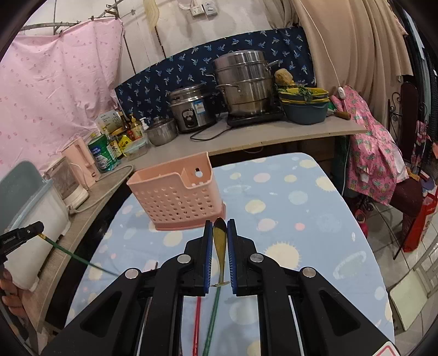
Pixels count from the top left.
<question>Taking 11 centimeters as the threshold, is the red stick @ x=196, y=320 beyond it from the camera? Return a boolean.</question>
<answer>true</answer>
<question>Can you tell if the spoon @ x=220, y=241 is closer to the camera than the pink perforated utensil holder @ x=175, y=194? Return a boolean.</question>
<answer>true</answer>
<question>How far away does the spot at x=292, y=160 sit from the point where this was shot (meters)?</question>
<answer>0.49 meters</answer>
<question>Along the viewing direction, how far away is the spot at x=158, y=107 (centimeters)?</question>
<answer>111 centimeters</answer>
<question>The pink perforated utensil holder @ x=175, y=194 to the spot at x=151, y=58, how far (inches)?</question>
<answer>48 inches</answer>
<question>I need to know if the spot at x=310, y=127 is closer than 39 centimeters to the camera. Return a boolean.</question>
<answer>false</answer>
